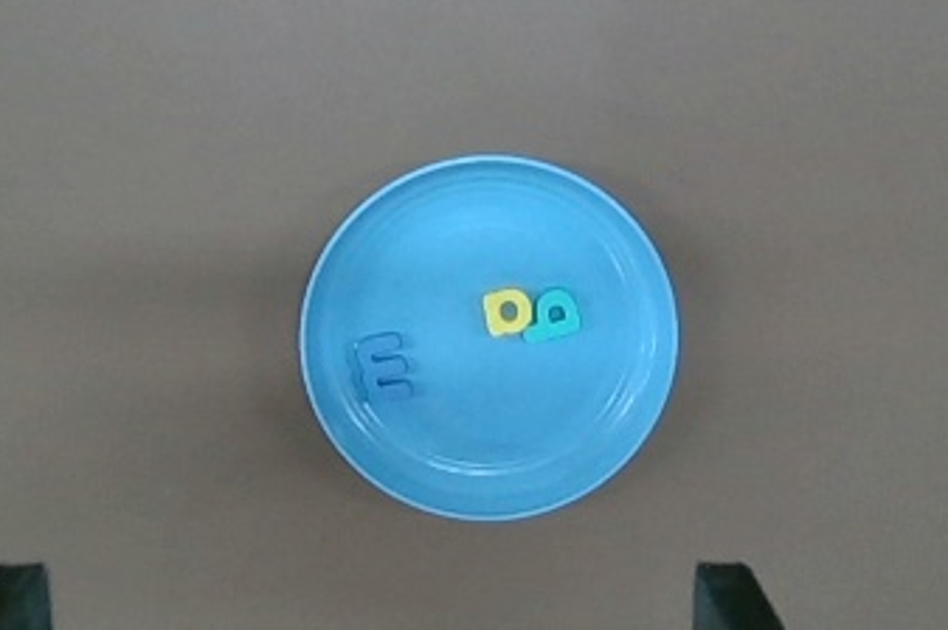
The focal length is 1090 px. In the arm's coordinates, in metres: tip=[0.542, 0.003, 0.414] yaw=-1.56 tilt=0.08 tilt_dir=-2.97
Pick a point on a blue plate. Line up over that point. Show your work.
Blue plate: at (488, 330)
Going straight down, the gripper lands at: (415, 156)
Offset right in the image ≈ 0.038 m
Offset up in the image ≈ -0.094 m
Image right, in the arm's axes = (cos(yaw), sin(yaw)) = (cos(-1.56), sin(-1.56)) = (0.011, -1.000)
Image up, in the arm's axes = (-sin(yaw), cos(yaw)) = (1.000, 0.011)
Move = offset right * image right + offset up * image up = 0.038 * (0.011, -1.000) + (-0.094) * (1.000, 0.011) = (-0.094, -0.039) m
Target = tip + move = (0.542, 0.003) + (-0.094, -0.039) = (0.448, -0.036) m
Distance to move = sqrt((-0.094)^2 + (-0.039)^2) = 0.102 m
Already lined up (within 0.02 m)? 0.102 >= 0.02, so no
